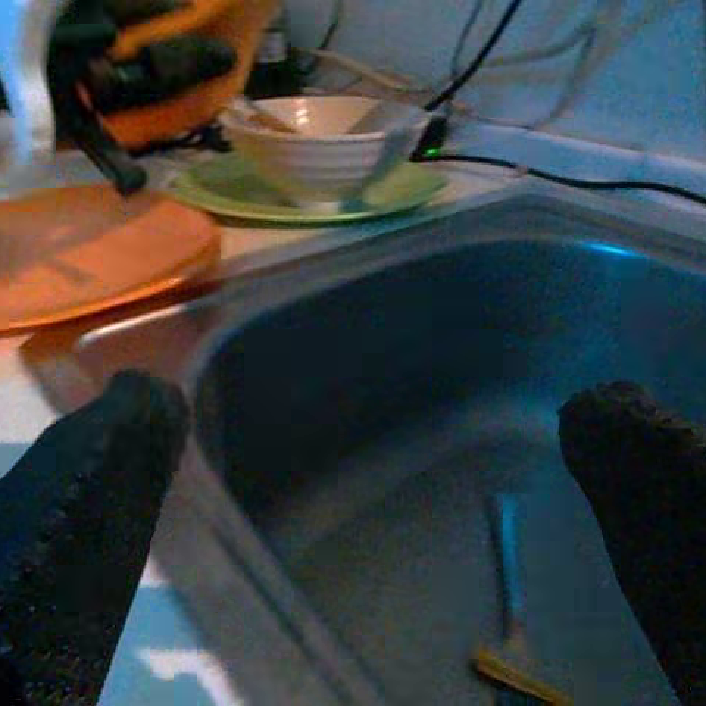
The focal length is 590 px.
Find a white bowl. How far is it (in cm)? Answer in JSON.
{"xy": [319, 168], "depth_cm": 40.9}
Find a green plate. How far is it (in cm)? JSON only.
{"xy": [222, 184], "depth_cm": 49.6}
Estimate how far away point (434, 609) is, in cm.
36.6
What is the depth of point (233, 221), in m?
0.438
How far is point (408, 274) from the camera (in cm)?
39.9
